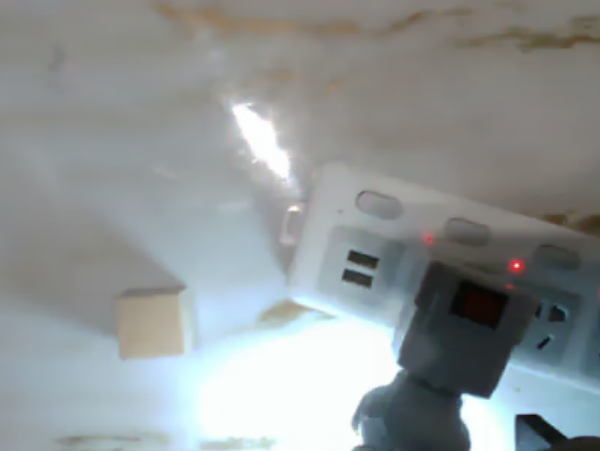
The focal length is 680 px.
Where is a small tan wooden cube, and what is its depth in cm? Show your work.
Location: (153, 311)
Edge pixels: (116, 325), (192, 322)
Size in the image = sqrt((192 - 116)^2 + (325 - 322)^2) = 76 px
Physical size: about 3.8 cm
Distance from the camera = focal length * physical size / size in the image = 680 * 3.8 / 76 = 34.0 cm
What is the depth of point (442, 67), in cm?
33.8
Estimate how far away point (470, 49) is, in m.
0.337
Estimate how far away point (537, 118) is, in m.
0.339
